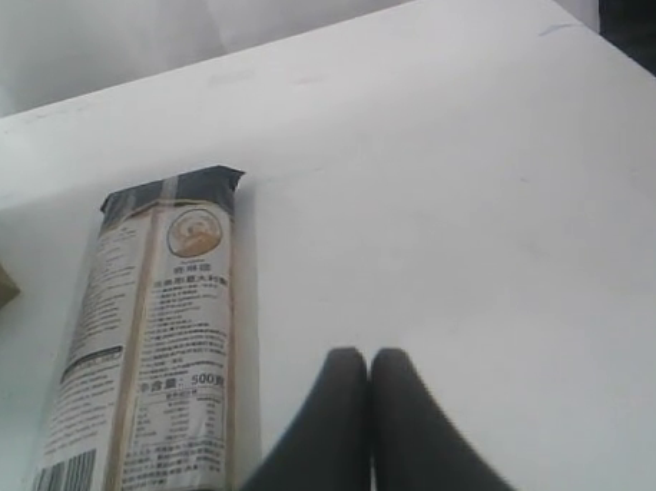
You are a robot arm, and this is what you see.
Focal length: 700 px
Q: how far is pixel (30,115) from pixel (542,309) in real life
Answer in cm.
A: 60.5cm
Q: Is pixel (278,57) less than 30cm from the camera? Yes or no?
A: no
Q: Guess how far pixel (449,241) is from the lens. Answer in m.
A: 0.410m
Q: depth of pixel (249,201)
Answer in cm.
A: 50.1cm
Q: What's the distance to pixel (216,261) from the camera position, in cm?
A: 41.8cm
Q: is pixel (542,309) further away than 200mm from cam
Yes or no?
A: yes
